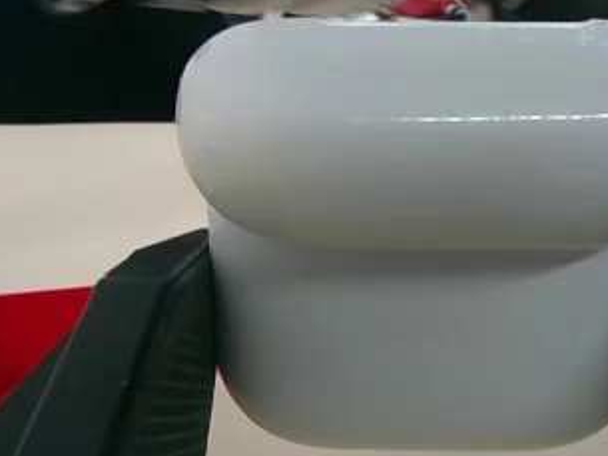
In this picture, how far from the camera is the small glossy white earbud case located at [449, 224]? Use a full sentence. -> Looking through the camera, the small glossy white earbud case located at [449, 224] is about 0.073 metres away.
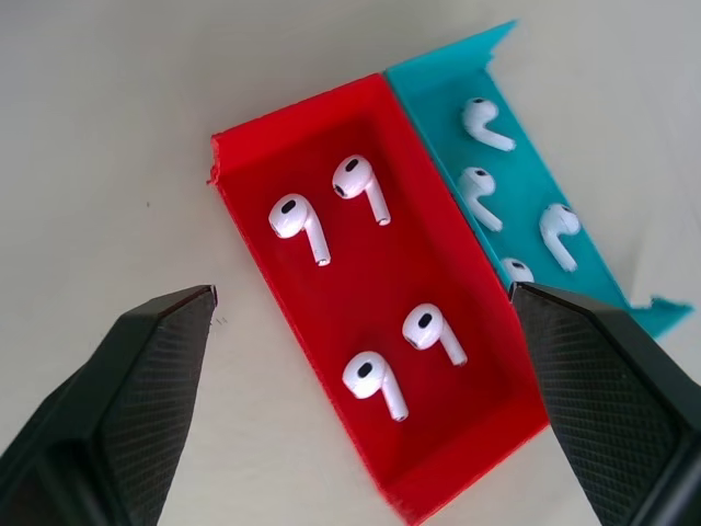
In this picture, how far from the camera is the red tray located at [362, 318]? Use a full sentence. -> Looking through the camera, the red tray located at [362, 318] is about 0.217 metres away.
